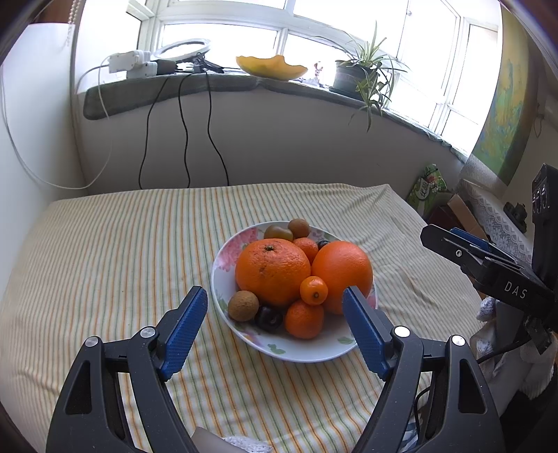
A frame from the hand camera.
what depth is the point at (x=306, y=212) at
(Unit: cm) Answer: Approximately 35.8cm.
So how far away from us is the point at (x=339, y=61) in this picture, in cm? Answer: Close to 47.6cm.
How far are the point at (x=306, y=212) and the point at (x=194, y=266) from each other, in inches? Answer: roughly 8.0in
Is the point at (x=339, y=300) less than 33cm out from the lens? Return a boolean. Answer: true
